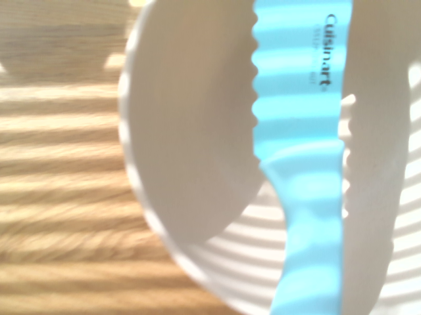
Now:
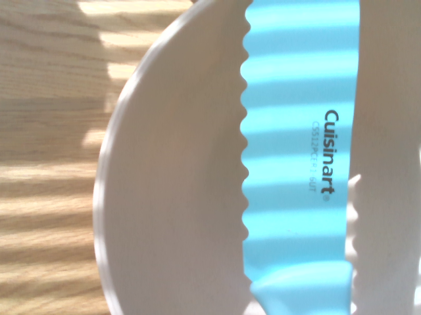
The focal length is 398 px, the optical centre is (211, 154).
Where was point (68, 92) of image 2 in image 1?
[92, 20]
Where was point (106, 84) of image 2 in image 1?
[127, 12]
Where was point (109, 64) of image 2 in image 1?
out of view
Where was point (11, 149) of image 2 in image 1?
[40, 71]
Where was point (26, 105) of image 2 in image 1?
[54, 32]
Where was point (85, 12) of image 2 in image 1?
out of view
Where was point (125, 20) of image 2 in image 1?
out of view
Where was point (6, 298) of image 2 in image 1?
[34, 203]
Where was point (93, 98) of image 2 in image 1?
[114, 26]
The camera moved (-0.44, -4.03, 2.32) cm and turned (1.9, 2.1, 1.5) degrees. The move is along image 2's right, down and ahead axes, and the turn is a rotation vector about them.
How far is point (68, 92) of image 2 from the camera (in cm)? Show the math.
Same point in image 1: (92, 20)
Lens distortion: small
With the camera's turn undone = (92, 20) rotated by (-1.9, -2.1, -1.5) degrees = (74, 36)
Disparity in y = 36 − 92 = -56 px
Pixels from centre = 36 − 154 = -118 px
Depth = (focal length × move down − pixels from centre × move ahead) / disparity = (398 × (-4.03) − (-118) × 2.32) / (-56) = (-1603.94 − (-273.76)) / (-56) = -1330.18 / (-56) = 23.8 cm
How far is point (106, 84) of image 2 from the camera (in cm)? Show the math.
Same point in image 1: (127, 12)
Lens distortion: small
With the camera's turn undone = (127, 12) rotated by (-1.9, -2.1, -1.5) degrees = (109, 28)
Disparity in y = 28 − 84 = -56 px
Pixels from centre = 28 − 154 = -126 px
Depth = (focal length × move down − pixels from centre × move ahead) / disparity = (398 × (-4.03) − (-126) × 2.32) / (-56) = (-1603.94 − (-292.32)) / (-56) = -1311.62 / (-56) = 23.4 cm
